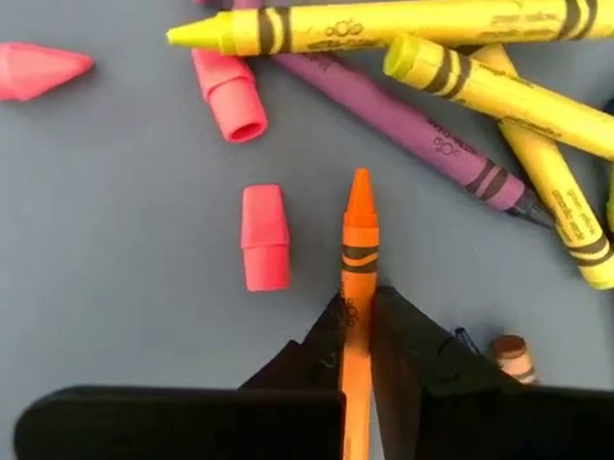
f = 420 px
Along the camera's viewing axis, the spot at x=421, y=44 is 79mm out.
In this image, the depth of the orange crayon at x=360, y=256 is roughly 96mm.
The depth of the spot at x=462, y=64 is 80mm.
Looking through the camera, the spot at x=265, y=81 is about 96mm away.
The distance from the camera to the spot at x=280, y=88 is 97mm.
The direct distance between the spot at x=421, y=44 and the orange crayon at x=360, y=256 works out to 46mm.
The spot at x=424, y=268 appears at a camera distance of 107mm.
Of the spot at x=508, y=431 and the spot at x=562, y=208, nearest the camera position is the spot at x=508, y=431.
